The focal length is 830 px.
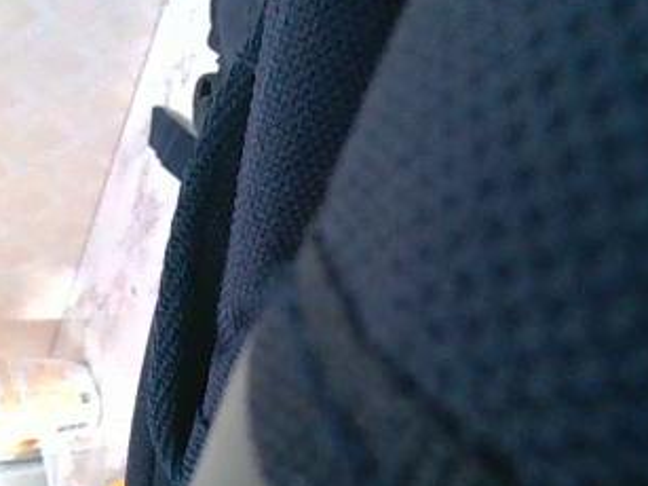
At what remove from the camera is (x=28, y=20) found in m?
0.48

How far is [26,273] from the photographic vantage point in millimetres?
652

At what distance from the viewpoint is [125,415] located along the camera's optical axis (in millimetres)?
591

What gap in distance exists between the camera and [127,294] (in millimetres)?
577

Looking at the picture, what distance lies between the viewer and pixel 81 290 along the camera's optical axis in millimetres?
667

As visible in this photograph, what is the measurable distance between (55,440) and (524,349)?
0.64 meters

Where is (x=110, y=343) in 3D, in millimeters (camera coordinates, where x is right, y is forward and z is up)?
(-158, 612, -75)

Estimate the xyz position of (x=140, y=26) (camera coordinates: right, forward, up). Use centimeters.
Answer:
(-11.0, 51.3, 12.9)

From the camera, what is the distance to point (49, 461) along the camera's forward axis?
0.78 meters

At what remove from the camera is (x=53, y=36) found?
0.49m

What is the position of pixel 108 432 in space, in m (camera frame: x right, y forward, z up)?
(-0.164, 0.625, -0.144)

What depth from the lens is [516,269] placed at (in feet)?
0.18

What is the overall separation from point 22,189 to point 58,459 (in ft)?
0.97

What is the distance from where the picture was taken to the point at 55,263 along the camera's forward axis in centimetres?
65.6
